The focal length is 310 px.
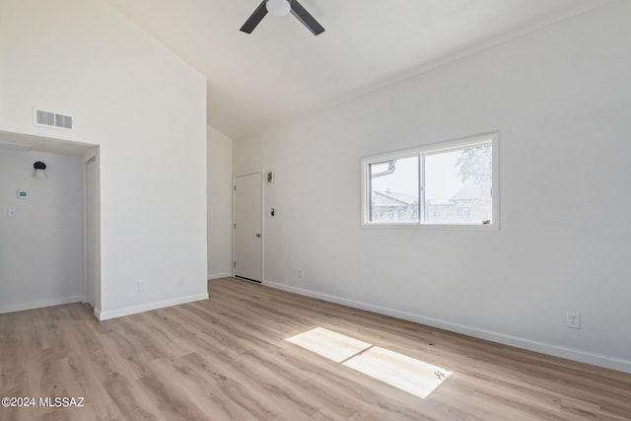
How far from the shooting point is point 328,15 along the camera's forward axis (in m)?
3.11

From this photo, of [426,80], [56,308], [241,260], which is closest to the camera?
[426,80]

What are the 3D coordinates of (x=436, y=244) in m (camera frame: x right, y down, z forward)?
(1.34, 0.37, 3.47)

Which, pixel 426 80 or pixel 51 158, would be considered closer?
pixel 426 80

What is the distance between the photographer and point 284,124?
211 inches

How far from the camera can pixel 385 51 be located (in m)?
3.41

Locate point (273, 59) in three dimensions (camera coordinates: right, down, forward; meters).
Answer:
(-0.53, -1.91, 3.96)

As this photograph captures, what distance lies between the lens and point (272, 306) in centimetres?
435

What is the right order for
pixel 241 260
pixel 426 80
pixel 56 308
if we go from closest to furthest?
pixel 426 80, pixel 56 308, pixel 241 260

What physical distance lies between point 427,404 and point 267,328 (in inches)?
74.5

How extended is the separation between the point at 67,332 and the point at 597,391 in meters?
4.72

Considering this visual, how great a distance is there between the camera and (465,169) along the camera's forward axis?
3.31 meters

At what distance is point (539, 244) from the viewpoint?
9.18 ft

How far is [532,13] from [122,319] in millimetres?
5249

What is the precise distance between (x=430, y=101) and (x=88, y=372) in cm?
411

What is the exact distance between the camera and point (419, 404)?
2041 millimetres

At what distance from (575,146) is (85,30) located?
5.24 metres

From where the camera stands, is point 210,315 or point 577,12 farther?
point 210,315

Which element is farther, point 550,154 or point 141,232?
point 141,232

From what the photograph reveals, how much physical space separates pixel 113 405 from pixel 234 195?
4.70m

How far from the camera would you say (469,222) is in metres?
3.26

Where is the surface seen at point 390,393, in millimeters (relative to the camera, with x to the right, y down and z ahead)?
(522, 1269, 2164)

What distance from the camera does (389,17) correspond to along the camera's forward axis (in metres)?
2.99
